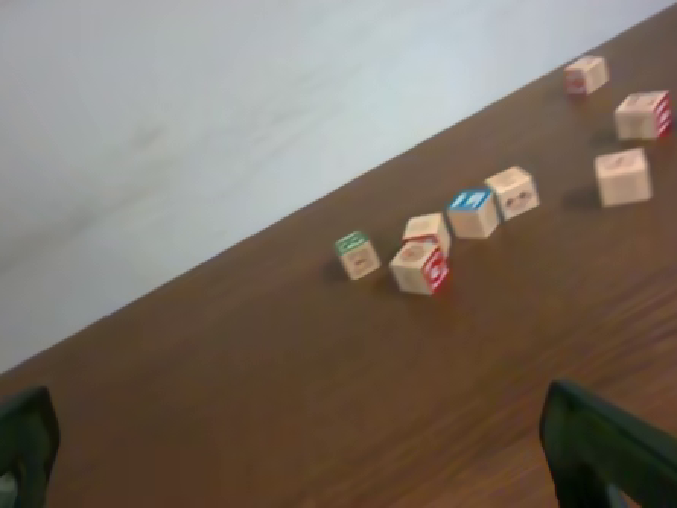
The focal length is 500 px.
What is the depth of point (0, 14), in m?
0.494
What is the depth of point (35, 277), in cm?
59.9
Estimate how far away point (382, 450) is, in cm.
29.5
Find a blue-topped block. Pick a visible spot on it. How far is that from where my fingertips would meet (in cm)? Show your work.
Where the fingertips would meet: at (297, 410), depth: about 9.5 cm
Blue-topped block: at (470, 210), depth: about 40.9 cm
Forward = object depth - fingertip depth = 40.9 - 9.5 = 31.4 cm
Right of the fingertips: about 14.0 cm
Down from the fingertips: about -5.4 cm
Distance = sqrt(forward^2 + right^2 + down^2) = sqrt(31.4^2 + 14.0^2 + (-5.4)^2) = 34.8 cm
